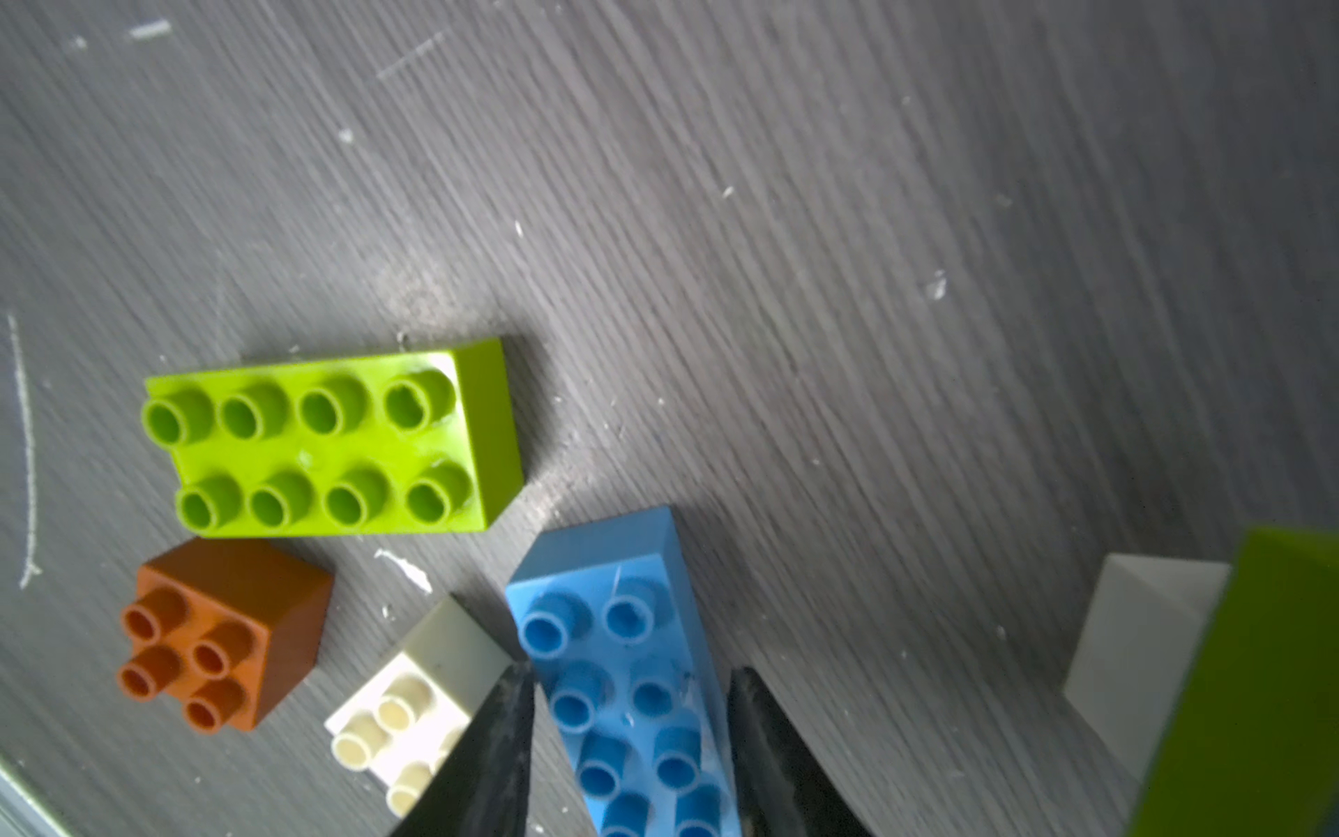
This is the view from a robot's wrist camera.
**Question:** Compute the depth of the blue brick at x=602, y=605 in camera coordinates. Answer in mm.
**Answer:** The blue brick at x=602, y=605 sits about 83 millimetres away.

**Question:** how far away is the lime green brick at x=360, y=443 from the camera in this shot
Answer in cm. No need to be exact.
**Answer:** It's about 8 centimetres away.

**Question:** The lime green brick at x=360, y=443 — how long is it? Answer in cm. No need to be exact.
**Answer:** 6 centimetres or so.

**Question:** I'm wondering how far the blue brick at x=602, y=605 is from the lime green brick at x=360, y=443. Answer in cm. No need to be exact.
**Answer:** Somewhere around 5 centimetres.

